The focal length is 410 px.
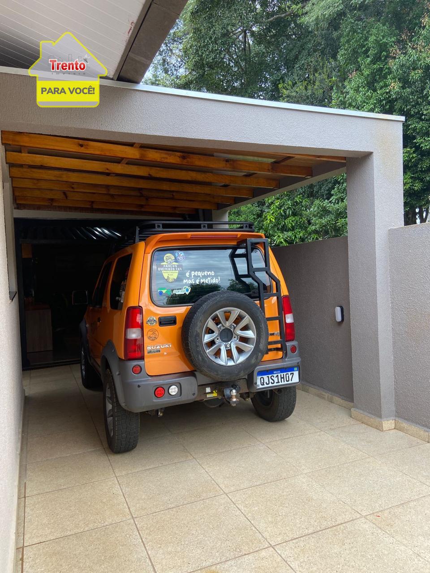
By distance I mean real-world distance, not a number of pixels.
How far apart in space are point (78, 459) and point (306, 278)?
11.4ft

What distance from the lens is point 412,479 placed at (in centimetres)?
320

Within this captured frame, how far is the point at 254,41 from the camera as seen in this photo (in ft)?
61.8

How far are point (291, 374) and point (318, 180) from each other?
272 centimetres

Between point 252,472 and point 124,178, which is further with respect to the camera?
point 124,178

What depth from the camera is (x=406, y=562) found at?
231cm

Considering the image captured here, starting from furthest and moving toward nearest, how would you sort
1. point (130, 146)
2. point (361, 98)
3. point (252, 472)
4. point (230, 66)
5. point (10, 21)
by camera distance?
point (230, 66) → point (361, 98) → point (130, 146) → point (252, 472) → point (10, 21)

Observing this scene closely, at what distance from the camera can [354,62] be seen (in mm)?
12938

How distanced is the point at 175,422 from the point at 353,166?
3.38 meters

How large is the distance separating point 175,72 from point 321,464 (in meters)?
23.4

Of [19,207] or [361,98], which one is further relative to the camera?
[361,98]

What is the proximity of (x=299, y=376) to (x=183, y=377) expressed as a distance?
1158 mm

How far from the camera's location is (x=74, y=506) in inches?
119

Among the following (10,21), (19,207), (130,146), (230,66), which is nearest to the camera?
(10,21)

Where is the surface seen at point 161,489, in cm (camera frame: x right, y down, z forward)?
(-41, 157, 320)

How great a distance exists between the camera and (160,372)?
3484mm

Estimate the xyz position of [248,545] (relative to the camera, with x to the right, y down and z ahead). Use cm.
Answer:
(20, 156, 250)

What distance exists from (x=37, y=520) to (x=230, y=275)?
2.42 m

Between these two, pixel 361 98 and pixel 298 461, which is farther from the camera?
pixel 361 98

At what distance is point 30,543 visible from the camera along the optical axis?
2621 mm

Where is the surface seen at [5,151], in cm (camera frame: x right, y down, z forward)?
(-217, -140, 430)

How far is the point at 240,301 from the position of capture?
3.52 metres

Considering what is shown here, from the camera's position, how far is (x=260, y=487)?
125 inches
